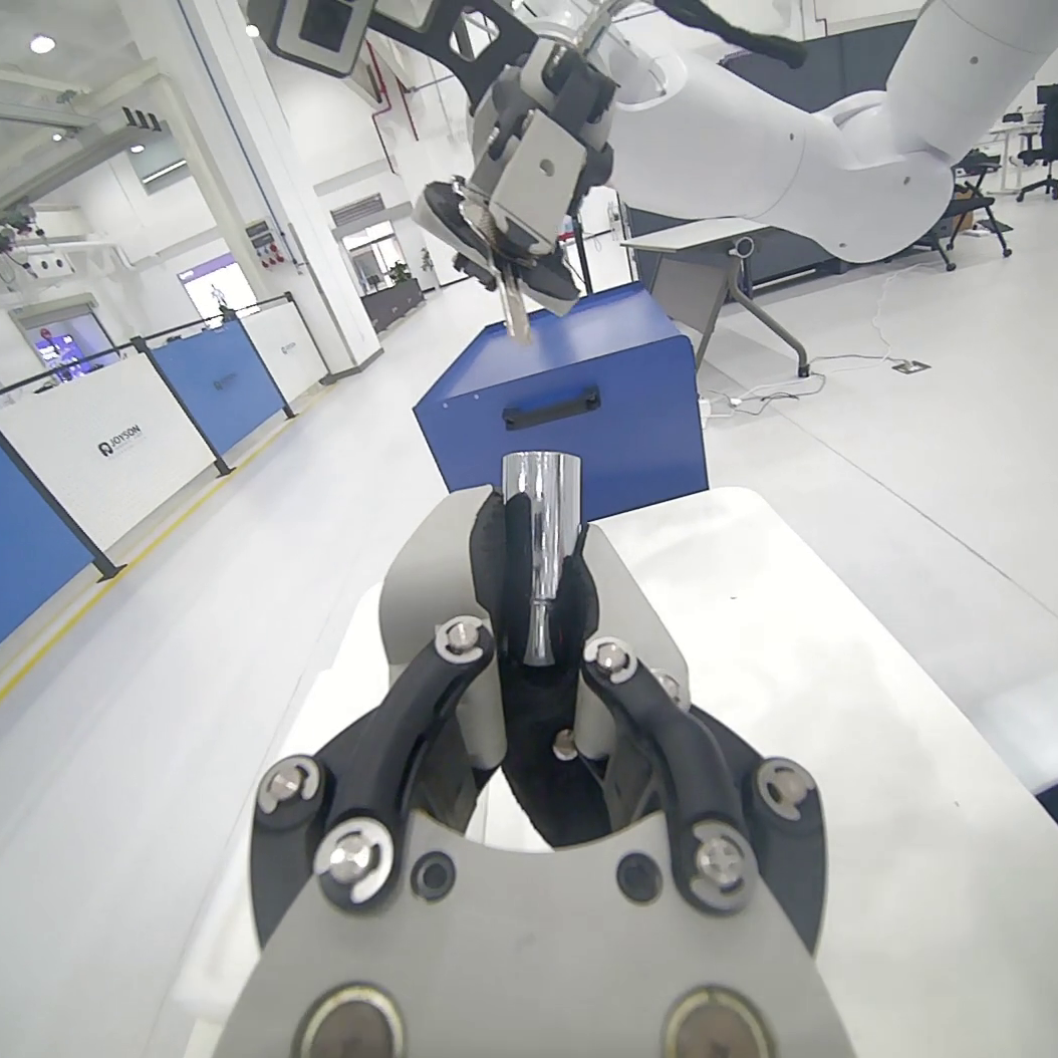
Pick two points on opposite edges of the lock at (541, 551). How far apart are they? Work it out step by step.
True size ~ 5.3 cm
Edge pixels: (541, 452), (541, 666)
Size in pixels = 666 - 452 = 214 px
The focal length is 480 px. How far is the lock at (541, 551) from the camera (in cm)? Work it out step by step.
Distance = focal length * true size / size in pixels = 480 * 5.3 / 214 = 11.9 cm
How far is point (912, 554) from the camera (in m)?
1.290
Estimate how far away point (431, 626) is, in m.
0.089
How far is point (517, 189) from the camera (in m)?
0.134
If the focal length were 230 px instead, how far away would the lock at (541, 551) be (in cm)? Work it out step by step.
Distance = focal length * true size / size in pixels = 230 * 5.3 / 214 = 5.7 cm
